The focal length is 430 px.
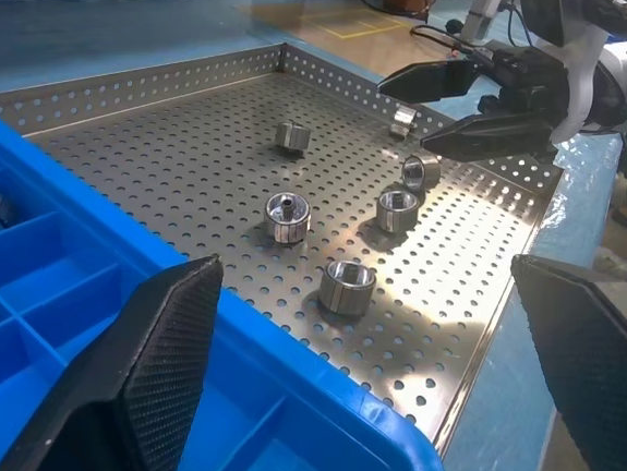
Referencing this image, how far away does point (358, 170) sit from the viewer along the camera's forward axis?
43.8cm

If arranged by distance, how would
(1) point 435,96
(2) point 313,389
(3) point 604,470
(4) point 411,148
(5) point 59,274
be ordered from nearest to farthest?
1. (3) point 604,470
2. (2) point 313,389
3. (5) point 59,274
4. (1) point 435,96
5. (4) point 411,148

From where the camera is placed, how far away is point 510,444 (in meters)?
0.236

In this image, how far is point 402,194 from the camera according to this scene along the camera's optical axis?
36.9cm

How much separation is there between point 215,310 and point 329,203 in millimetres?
289

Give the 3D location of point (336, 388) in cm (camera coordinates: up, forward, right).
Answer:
(-6.2, 17.3, 0.9)

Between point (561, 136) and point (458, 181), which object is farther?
point (458, 181)

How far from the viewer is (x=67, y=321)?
0.698ft

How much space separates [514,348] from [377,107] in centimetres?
35.6

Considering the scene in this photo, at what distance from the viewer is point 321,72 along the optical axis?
571 mm

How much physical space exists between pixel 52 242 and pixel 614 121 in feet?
1.227

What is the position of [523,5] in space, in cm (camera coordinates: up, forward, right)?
(15.1, 27.2, 13.8)

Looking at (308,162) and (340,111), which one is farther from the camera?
(340,111)

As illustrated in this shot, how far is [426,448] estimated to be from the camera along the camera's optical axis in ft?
0.525

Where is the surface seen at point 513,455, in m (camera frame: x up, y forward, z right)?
(-0.121, 0.231, 0.110)

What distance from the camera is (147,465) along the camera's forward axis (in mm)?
65

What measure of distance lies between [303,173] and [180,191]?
0.118m

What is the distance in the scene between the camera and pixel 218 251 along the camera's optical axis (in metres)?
0.308

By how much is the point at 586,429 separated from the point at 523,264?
1.47 inches

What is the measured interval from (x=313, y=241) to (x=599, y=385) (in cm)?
27.3

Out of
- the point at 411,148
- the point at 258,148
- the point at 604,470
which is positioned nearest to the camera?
the point at 604,470

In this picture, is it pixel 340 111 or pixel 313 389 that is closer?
pixel 313 389

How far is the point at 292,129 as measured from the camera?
416 millimetres
